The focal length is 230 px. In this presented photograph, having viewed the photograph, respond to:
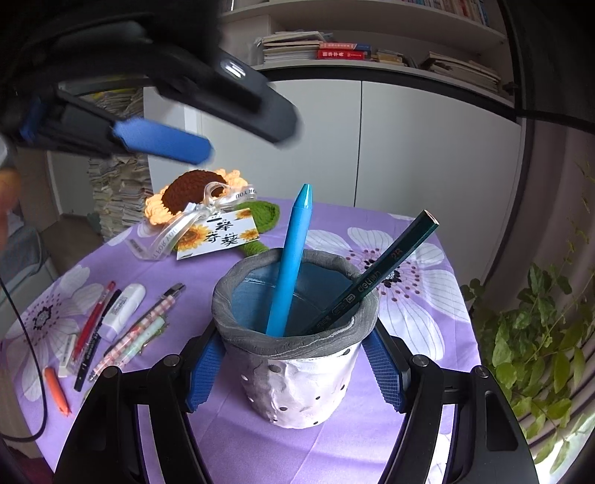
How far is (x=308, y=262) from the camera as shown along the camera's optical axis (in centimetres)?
12.3

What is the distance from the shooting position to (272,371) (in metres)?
0.076

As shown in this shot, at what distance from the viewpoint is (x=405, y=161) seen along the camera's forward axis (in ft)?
1.788

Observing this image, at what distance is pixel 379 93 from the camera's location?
469 mm

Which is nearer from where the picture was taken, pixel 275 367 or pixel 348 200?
pixel 275 367

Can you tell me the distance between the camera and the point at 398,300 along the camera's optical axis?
228 mm

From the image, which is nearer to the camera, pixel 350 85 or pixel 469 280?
pixel 350 85

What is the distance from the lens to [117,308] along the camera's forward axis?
182 millimetres

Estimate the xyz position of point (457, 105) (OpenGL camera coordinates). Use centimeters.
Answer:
(44.0, 40.3, -40.6)

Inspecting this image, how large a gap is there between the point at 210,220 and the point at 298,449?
0.986 ft

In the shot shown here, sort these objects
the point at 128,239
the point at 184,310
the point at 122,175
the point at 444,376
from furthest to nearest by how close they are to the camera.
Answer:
1. the point at 122,175
2. the point at 128,239
3. the point at 184,310
4. the point at 444,376

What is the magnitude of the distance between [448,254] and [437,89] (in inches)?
20.26

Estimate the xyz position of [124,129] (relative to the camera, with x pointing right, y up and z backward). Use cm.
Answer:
(-8.5, 6.2, -7.7)

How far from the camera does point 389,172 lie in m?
0.576

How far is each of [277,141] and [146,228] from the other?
0.419m

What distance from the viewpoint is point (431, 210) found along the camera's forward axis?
1.927 ft

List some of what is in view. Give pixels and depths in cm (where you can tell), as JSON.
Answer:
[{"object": "crocheted sunflower", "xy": [192, 193], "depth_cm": 35.7}, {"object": "card", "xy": [215, 235], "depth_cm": 29.0}, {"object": "light blue pen", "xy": [292, 261], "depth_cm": 11.1}, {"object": "dark green pencil", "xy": [376, 282]}, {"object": "eraser", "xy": [67, 353]}, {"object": "pen holder", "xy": [297, 387], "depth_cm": 8.3}]

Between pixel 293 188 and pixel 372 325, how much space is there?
0.646 m
